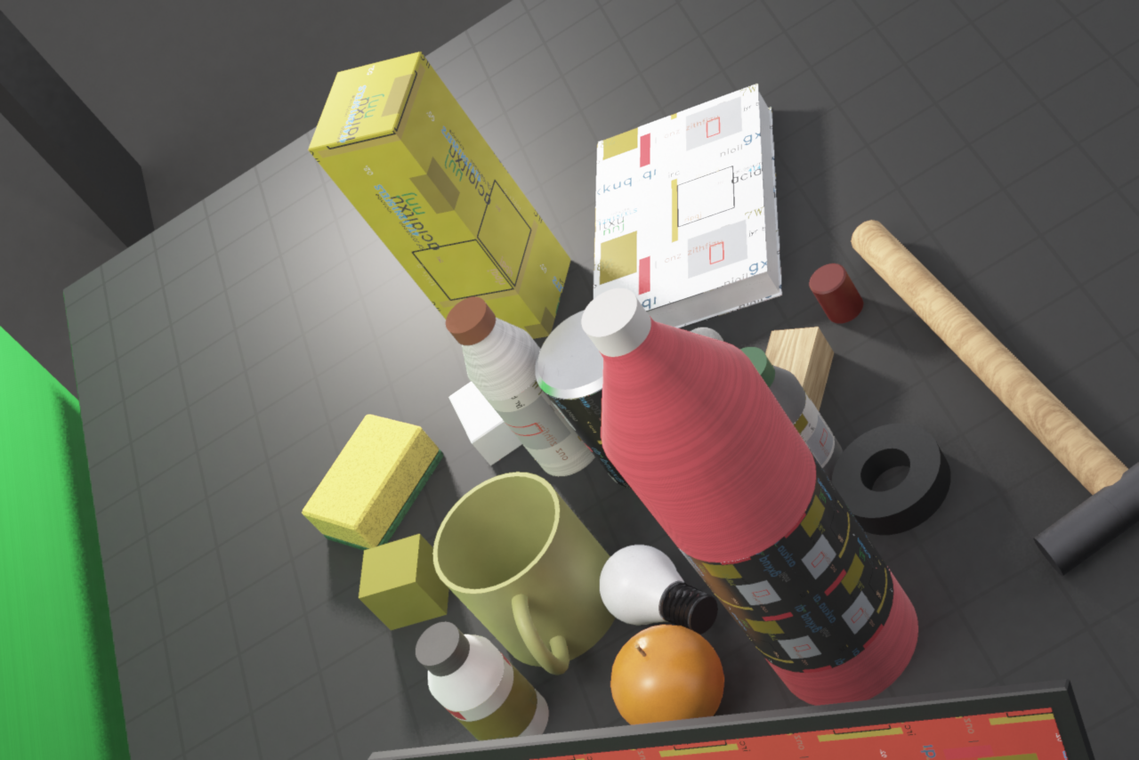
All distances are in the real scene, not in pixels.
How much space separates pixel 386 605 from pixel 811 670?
1.101 ft

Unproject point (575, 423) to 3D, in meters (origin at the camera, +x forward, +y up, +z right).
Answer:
(1.291, -0.028, 0.004)

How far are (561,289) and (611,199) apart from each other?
76 mm

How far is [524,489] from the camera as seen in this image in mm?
1283

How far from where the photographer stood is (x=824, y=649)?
111.4cm

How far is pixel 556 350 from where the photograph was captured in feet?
4.241

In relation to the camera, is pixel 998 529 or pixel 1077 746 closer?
pixel 1077 746

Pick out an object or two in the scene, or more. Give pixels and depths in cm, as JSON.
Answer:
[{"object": "bottle", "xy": [480, 684], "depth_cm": 120.3}]

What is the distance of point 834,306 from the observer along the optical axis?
133.0cm

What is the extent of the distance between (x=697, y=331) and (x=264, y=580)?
367 mm

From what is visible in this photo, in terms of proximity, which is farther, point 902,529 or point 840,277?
point 840,277

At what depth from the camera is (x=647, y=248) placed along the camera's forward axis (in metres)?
1.443

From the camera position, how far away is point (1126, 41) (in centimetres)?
138.1

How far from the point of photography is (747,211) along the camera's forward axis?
1.417 meters

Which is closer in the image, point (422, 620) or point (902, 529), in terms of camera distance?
point (902, 529)

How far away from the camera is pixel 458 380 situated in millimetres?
1494

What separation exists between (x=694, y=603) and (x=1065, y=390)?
10.20 inches

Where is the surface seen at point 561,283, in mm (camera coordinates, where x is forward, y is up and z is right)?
(1500, 72, -6)
